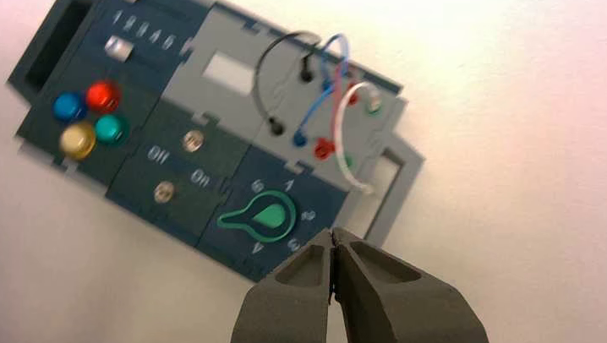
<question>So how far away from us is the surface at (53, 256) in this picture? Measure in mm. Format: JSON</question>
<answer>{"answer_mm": 425}</answer>
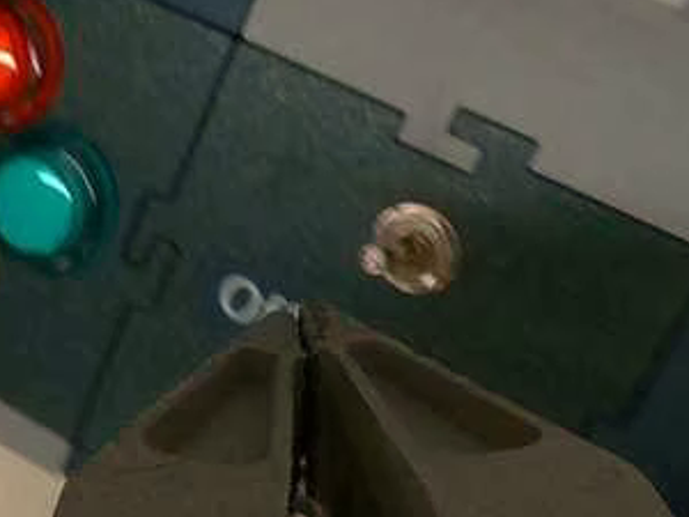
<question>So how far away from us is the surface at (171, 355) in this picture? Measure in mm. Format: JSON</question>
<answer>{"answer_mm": 215}</answer>
